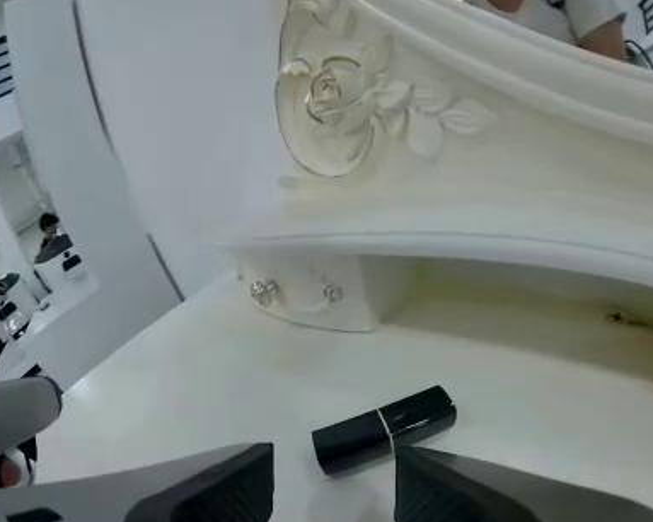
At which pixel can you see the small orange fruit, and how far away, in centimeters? No small orange fruit in view.
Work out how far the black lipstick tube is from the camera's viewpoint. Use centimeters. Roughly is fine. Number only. 10
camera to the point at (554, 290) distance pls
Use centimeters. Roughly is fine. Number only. 18
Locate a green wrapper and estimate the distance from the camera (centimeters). No green wrapper in this image.
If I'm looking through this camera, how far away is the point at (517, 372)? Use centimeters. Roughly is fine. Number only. 13
